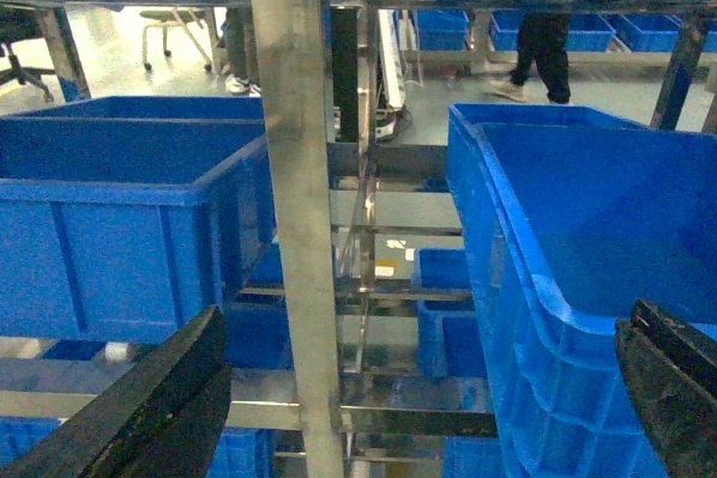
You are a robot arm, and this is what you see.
### Does reaching the big dark blue ribbed crate @ [125, 221] mean moving the hand left or right?
a: left b: right
a

### I need the approach-axis distance from the fingertips to the big dark blue ribbed crate @ [125, 221].
a: 11.7 inches b: 5.4 inches
a

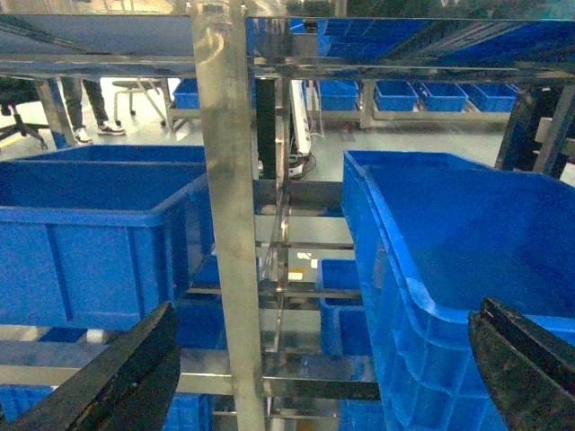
### Does reaching the big dark blue ribbed crate @ [109, 233] mean moving the hand left or right?
a: left b: right
a

### I need the approach-axis distance from the fingertips to the big dark blue ribbed crate @ [109, 233].
a: 18.9 inches b: 7.3 inches c: 4.6 inches d: 11.8 inches
d

